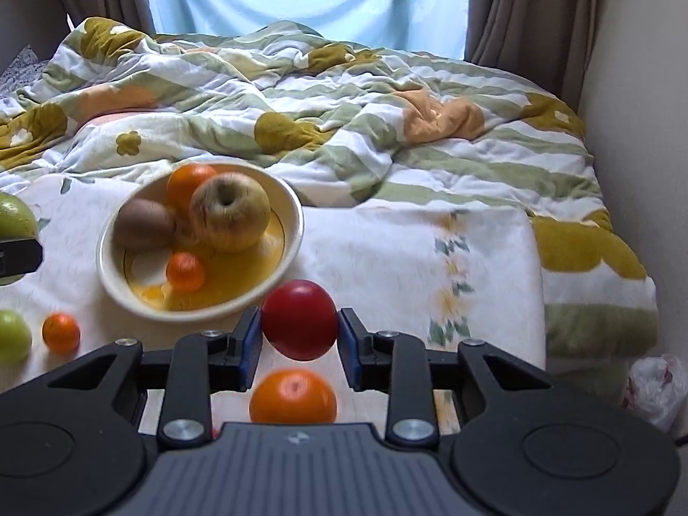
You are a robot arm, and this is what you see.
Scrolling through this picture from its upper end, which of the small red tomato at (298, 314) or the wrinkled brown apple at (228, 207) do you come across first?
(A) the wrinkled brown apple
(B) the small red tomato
(A)

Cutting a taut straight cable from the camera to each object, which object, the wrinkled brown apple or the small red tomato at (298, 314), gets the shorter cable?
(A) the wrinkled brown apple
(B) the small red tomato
(B)

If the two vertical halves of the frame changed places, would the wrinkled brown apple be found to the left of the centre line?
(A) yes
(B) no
(B)

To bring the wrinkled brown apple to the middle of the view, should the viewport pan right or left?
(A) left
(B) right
(A)

